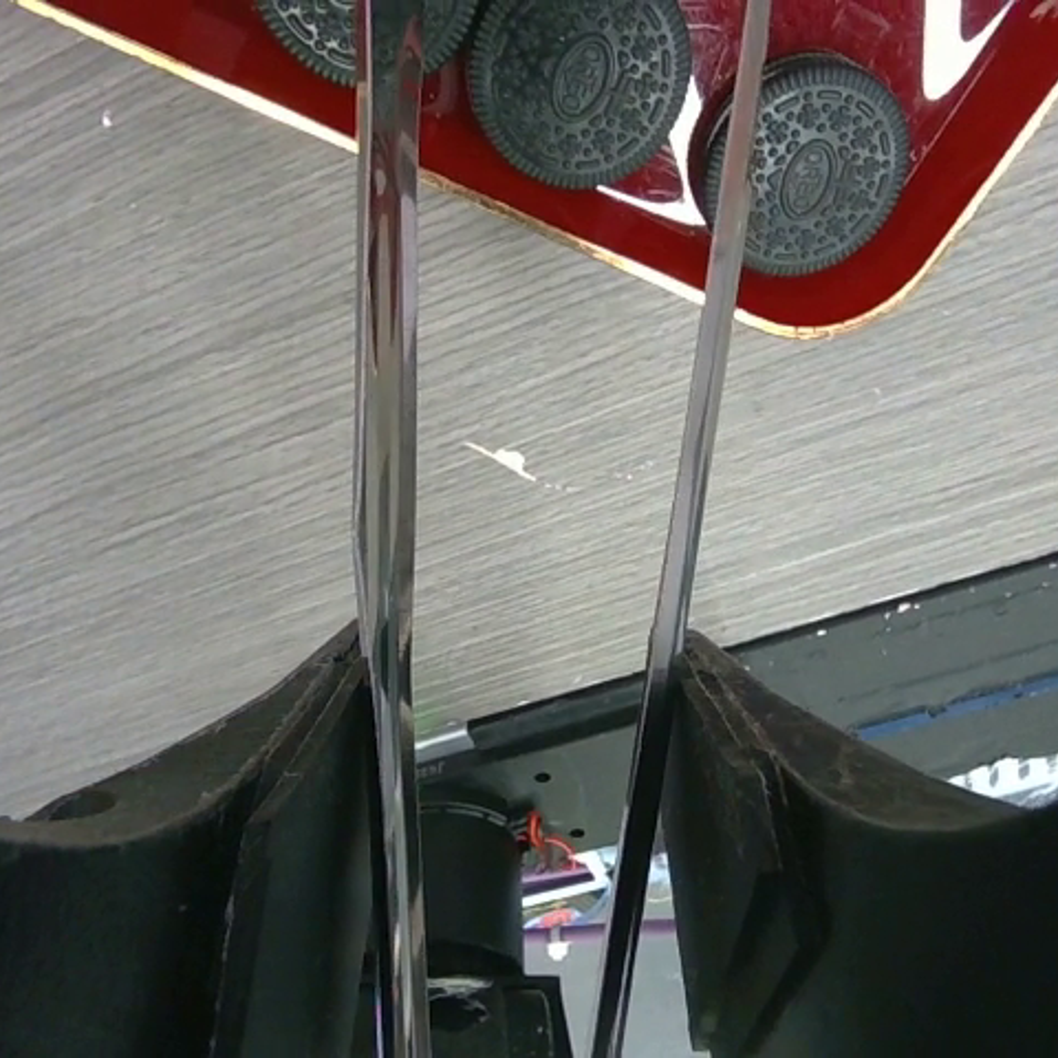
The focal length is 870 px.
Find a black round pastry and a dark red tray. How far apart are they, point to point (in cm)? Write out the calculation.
Black round pastry: pixel (580, 82), depth ≈ 17.5 cm
Dark red tray: pixel (977, 67), depth ≈ 18.7 cm
Offset across the image ≈ 8.8 cm
Depth offset = 18.7 − 17.5 = 1.2 cm
Distance = √(offset across the image² + depth offset²) = √(8.8² + 1.2²) = 8.9 cm
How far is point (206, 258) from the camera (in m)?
0.209
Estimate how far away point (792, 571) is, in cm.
28.1
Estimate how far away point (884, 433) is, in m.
0.250
